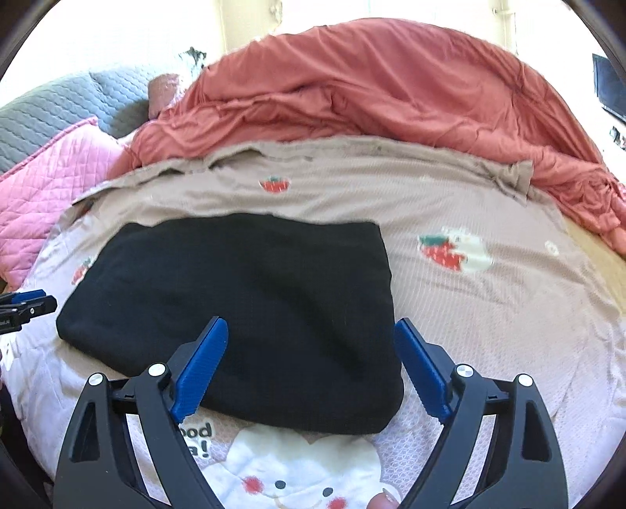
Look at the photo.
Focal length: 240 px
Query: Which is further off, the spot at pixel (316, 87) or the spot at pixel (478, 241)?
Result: The spot at pixel (316, 87) is further.
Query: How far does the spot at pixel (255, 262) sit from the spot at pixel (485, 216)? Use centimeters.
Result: They're about 34.9 centimetres apart.
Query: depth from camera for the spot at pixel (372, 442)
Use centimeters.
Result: About 12.6 centimetres.
